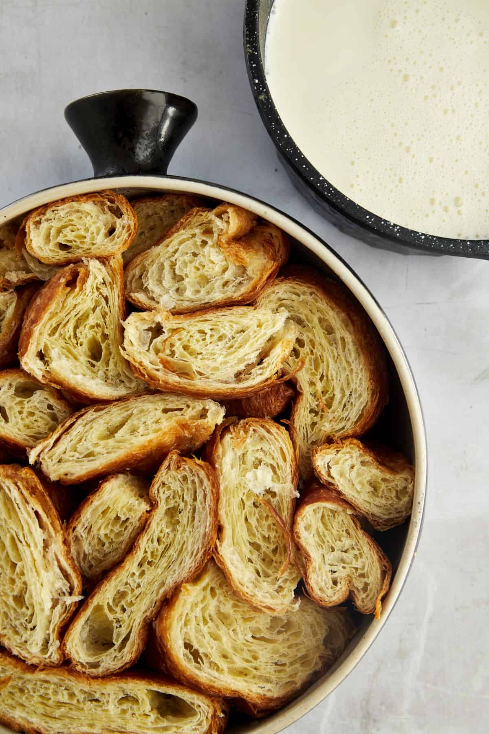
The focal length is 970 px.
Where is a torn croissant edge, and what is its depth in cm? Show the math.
Location: (306, 558)
Opposite edges: (309, 485), (375, 619)
Size in the image = sqrt((375 - 309)**2 + (619 - 485)**2) = 149 px
Physical size ~ 6.6 cm
Distance = focal length * physical size / size in the image = 970 * 6.6 / 149 = 43.0 cm
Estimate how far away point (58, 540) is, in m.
0.420
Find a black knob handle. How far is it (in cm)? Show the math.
Location: (131, 129)
Opposite edges: (73, 131), (190, 126)
Size in the image = sqrt((190 - 73)**2 + (131 - 126)**2) = 117 px
Physical size ~ 5.0 cm
Distance = focal length * physical size / size in the image = 970 * 5.0 / 117 = 41.5 cm
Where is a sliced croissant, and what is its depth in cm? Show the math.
Location: (147, 568)
Opposite edges: (86, 671), (209, 467)
Size in the image = sqrt((209 - 86)**2 + (671 - 467)**2) = 238 px
Physical size ~ 10.6 cm
Distance = focal length * physical size / size in the image = 970 * 10.6 / 238 = 43.2 cm
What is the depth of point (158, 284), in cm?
43.7
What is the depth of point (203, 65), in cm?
49.4
